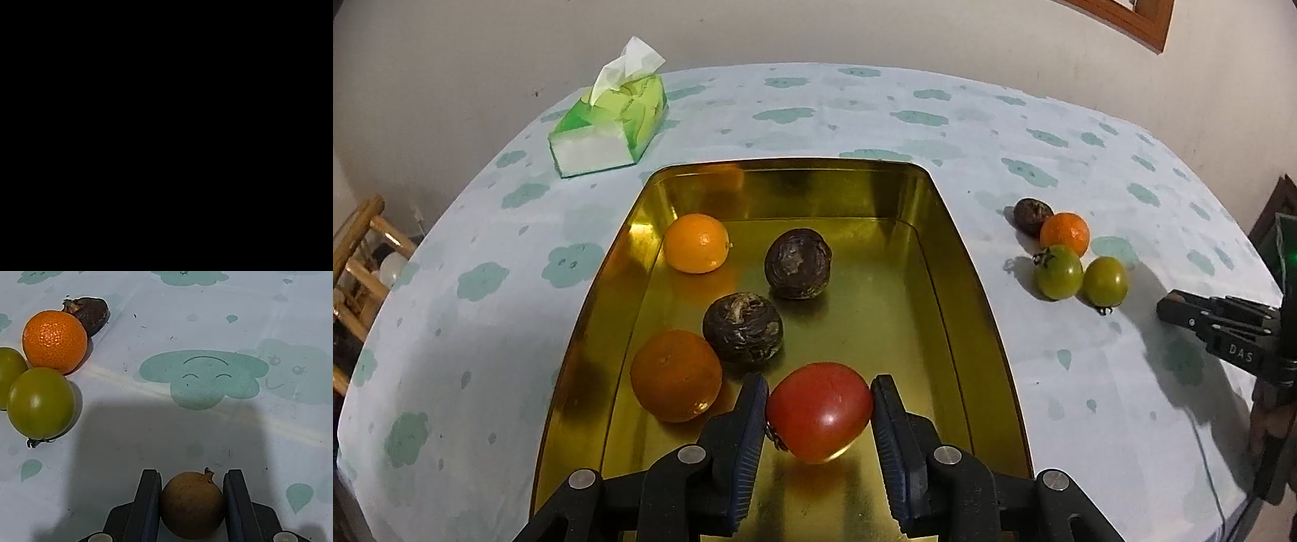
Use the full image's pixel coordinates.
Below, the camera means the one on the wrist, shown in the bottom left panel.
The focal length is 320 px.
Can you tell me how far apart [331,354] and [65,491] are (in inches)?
6.31

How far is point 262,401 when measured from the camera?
153 millimetres

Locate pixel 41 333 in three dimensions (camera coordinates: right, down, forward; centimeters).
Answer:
(-7.0, -4.0, 16.5)

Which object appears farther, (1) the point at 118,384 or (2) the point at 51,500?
(1) the point at 118,384

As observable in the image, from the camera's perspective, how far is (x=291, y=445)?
0.14m

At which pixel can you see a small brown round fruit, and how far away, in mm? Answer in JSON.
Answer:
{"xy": [193, 505], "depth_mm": 103}

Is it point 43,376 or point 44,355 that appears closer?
point 43,376

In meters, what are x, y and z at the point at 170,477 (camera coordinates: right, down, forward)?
(0.001, 0.031, 0.136)

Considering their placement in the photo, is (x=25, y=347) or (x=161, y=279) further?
(x=161, y=279)

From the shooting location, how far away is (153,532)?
0.09m

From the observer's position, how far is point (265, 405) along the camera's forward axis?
0.497ft

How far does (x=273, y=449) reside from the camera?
13.6 cm

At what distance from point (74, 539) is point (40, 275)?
278mm

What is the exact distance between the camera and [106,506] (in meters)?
0.13

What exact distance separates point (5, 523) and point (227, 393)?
12.9 centimetres

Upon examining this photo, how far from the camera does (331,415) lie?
5.53 inches

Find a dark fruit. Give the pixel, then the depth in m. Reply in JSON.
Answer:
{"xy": [92, 313], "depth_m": 0.201}

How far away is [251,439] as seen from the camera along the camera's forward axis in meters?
0.14

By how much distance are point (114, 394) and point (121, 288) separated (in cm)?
11.6
